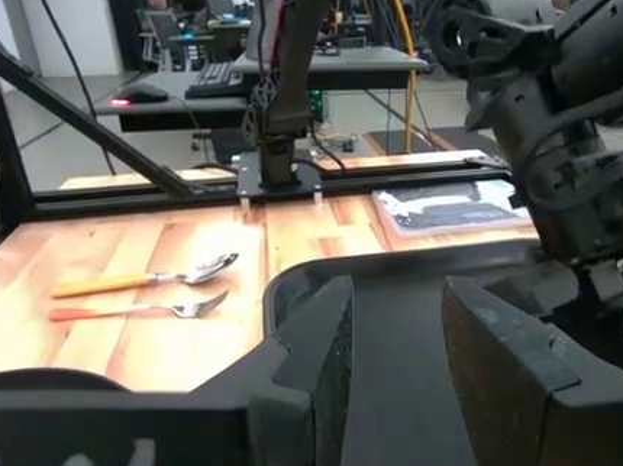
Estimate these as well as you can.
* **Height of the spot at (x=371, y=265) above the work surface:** 1.7 centimetres
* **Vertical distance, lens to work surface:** 29.6 centimetres
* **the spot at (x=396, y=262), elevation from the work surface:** 1.7 centimetres
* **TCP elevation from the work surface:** 23.2 centimetres
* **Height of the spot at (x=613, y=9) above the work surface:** 28.8 centimetres
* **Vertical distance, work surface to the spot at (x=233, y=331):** 0.0 centimetres
